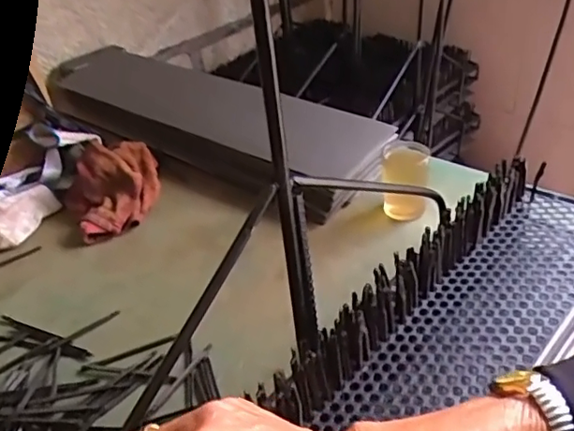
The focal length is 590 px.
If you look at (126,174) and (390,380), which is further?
(126,174)

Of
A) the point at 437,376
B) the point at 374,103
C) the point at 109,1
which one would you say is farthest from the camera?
the point at 374,103

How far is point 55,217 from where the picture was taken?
82.7 cm

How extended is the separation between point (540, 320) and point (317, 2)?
1.480 metres

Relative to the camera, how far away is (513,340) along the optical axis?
44.9 centimetres

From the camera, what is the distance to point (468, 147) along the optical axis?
157.8 cm

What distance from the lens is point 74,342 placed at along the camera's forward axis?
62.5 cm

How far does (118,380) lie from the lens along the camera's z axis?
1.864 feet

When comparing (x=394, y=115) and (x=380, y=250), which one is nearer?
(x=380, y=250)

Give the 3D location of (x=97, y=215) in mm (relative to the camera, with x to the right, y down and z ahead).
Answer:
(-248, 1, 771)

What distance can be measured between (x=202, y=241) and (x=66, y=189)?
0.745 ft

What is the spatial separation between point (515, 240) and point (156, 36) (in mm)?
1100

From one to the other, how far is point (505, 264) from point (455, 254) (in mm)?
44

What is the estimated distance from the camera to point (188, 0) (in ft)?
4.817

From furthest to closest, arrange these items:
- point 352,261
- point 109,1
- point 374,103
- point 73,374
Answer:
point 374,103 > point 109,1 > point 352,261 > point 73,374

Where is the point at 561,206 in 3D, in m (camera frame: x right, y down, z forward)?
(0.272, -0.009, 0.583)

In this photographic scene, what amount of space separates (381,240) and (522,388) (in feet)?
1.306

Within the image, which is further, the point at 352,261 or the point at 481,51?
the point at 481,51

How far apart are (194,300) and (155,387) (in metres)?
0.121

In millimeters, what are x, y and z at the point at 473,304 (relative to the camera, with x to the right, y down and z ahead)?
(155, 75, 491)

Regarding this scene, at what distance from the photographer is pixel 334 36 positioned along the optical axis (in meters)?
1.449

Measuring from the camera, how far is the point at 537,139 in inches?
66.92

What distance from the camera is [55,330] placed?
0.638 metres
